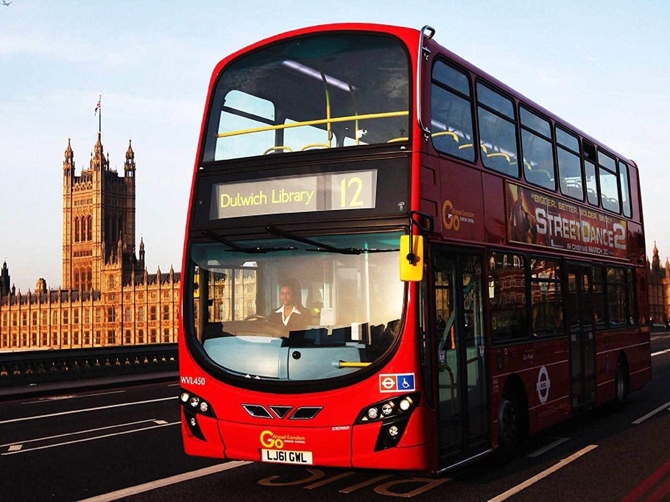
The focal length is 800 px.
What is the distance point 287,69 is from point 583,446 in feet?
20.2

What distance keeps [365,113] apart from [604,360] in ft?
23.3

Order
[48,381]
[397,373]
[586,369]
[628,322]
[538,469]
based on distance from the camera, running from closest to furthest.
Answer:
[397,373] → [538,469] → [586,369] → [628,322] → [48,381]

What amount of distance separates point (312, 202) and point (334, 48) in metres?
1.71

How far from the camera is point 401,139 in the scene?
734 centimetres

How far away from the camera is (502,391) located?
8.81 meters

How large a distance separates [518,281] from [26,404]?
38.2 ft

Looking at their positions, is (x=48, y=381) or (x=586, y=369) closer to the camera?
(x=586, y=369)

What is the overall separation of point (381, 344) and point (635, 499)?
2.87m

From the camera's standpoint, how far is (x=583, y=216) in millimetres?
12062

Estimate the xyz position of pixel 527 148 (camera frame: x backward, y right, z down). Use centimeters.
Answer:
(-1034, 249, -133)

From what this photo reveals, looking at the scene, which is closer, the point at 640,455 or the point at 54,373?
the point at 640,455

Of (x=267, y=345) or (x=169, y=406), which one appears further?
(x=169, y=406)

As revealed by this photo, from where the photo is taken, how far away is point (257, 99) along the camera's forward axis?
840 cm

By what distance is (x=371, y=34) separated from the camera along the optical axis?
7.85 m

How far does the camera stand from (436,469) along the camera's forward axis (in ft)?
23.3

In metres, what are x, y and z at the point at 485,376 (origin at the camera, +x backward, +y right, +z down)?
(-8.41, 1.59, 1.32)

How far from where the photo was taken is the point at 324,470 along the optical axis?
28.2ft

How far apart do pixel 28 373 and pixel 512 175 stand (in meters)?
15.4

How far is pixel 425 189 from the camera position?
24.0 ft

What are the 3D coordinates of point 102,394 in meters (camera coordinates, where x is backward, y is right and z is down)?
(-19.05, -5.56, 3.42)

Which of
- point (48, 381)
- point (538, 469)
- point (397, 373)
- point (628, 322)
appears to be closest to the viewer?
point (397, 373)

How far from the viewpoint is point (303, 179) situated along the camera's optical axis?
24.4 ft
